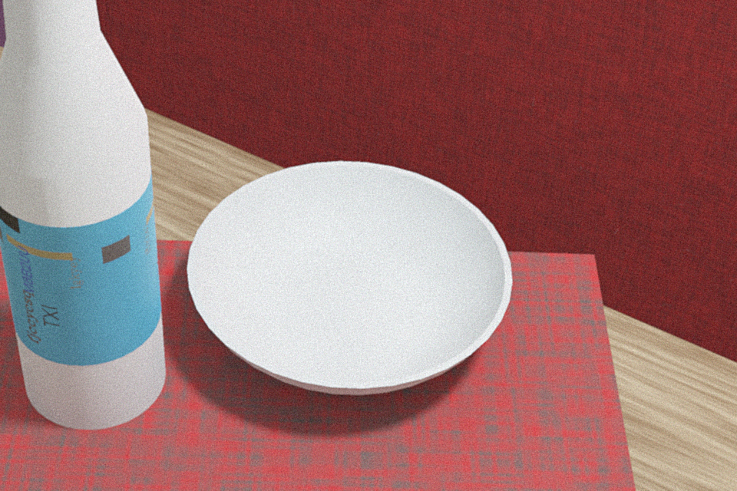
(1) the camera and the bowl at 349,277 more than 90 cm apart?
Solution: no
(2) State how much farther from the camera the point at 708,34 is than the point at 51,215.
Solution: 44.6 cm more distance.
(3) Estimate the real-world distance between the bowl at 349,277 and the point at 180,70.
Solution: I get 64.3 cm.
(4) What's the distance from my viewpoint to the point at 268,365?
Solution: It's roughly 57.0 cm from the lens.
